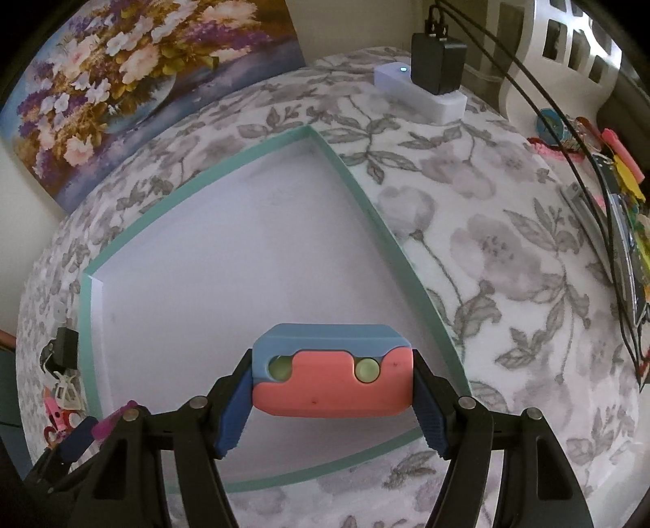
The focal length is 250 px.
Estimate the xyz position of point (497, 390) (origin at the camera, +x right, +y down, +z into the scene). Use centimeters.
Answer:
(10.7, 6.7, 12.2)

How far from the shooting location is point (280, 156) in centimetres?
19.2

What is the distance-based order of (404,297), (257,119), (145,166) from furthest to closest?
(145,166), (257,119), (404,297)

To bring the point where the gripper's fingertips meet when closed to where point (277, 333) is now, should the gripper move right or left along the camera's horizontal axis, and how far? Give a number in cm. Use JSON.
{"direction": "left", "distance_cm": 2.3}

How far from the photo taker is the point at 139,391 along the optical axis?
155mm

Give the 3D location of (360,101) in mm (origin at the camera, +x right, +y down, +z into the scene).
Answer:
(36, -210, 227)

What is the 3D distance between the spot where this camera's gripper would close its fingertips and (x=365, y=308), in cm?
3.8

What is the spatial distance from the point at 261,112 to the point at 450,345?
317 mm

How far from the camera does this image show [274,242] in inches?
6.93

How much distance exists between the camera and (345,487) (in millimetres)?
118

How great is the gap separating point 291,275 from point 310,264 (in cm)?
1.5

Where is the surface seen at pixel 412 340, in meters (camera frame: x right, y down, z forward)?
(0.049, 0.032, 0.140)

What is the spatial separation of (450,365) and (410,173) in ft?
0.491

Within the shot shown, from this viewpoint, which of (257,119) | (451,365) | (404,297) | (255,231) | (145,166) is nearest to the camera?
(451,365)

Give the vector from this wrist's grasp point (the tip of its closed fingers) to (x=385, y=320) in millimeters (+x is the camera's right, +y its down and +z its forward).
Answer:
(33, -16, 18)

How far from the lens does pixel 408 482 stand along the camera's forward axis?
0.113 metres

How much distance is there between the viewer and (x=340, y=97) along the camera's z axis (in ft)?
0.773

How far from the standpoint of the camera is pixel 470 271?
150mm

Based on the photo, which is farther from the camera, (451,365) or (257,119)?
(257,119)

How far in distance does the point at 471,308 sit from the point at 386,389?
3.47 inches

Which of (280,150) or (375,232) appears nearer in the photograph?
(375,232)

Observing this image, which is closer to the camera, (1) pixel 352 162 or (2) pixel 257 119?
(1) pixel 352 162

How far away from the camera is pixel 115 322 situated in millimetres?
181

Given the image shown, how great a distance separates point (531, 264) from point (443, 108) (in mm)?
172

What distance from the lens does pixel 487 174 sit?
174 millimetres

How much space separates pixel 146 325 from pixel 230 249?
0.104 meters

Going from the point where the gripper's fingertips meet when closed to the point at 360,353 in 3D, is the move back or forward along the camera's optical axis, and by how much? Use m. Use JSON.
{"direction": "back", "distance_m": 0.032}
